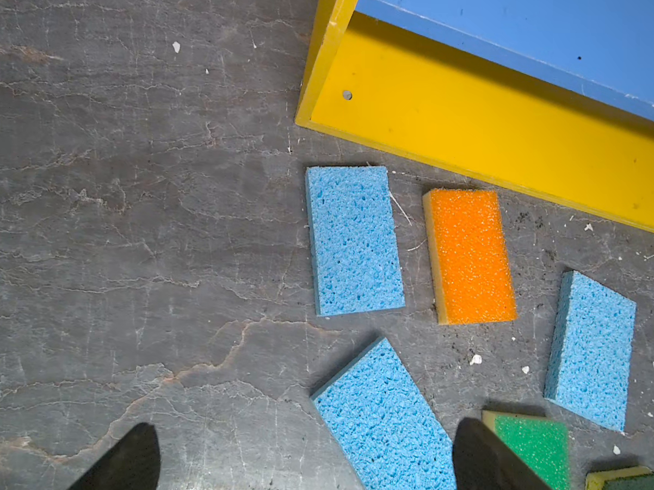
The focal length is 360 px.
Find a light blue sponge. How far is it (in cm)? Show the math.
Position in the image: (586, 385)
Opposite edges: (583, 416), (602, 285)
Size in the image = sqrt((602 - 583)^2 + (416 - 285)^2) = 132 px
Physical size ≈ 11.9 cm
Distance = focal length * physical size / size in the image = 360 * 11.9 / 132 = 32.5 cm
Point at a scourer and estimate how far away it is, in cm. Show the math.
Position in the image: (463, 212)
Opposite edges: (460, 190), (478, 322)
Size in the image = sqrt((478 - 460)^2 + (322 - 190)^2) = 133 px
Physical size ≈ 11.3 cm
Distance = focal length * physical size / size in the image = 360 * 11.3 / 133 = 30.6 cm
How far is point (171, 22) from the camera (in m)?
0.336
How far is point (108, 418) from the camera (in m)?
0.258
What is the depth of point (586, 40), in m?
0.240
